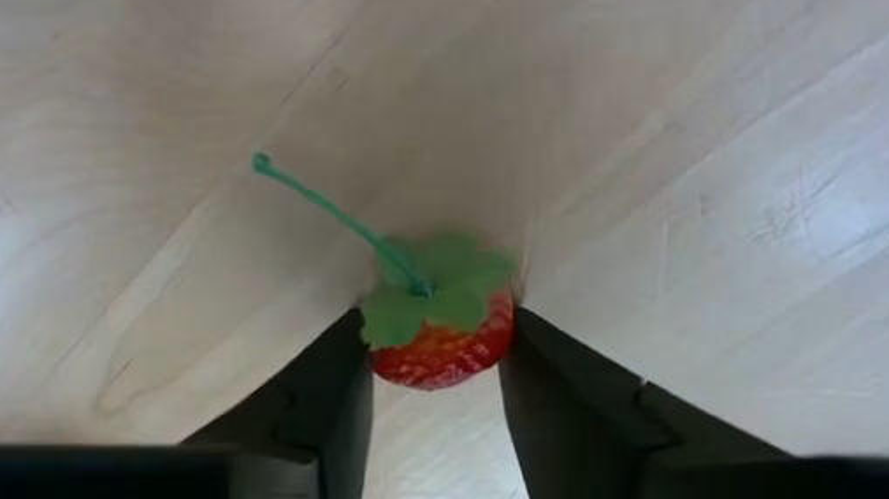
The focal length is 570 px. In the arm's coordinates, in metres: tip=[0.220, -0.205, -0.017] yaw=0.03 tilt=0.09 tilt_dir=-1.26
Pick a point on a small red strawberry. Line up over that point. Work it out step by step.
Small red strawberry: at (443, 345)
Going straight down, the gripper lands at: (421, 331)
Offset right in the picture ≈ 0.002 m
Offset up in the picture ≈ 0.006 m (measured parallel to the ground, though from here the point appears below the landing spot)
Picture right, in the arm's axes = (cos(yaw), sin(yaw)) = (cos(0.03), sin(0.03)) = (1.000, 0.030)
Picture up, in the arm's axes = (-sin(yaw), cos(yaw)) = (-0.030, 1.000)
Move = offset right × picture right + offset up × picture up = 0.002 × (1.000, 0.030) + 0.006 × (-0.030, 1.000) = (0.002, 0.006) m
Goal = tip + move = (0.220, -0.205) + (0.002, 0.006) = (0.222, -0.199) m
Distance to move = √(0.002² + 0.006²) = 0.006 m
Lined up before moving (within 0.02 m)? 0.006 < 0.02, so yes
